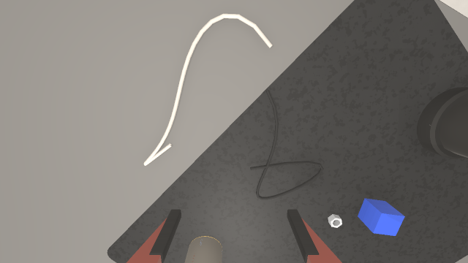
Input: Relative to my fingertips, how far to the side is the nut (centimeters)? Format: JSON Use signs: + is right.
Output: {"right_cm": 15.4}
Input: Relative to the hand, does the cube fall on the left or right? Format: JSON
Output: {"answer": "right"}
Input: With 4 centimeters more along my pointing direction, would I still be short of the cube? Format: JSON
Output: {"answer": true}
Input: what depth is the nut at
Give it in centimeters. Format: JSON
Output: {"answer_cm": 27.8}
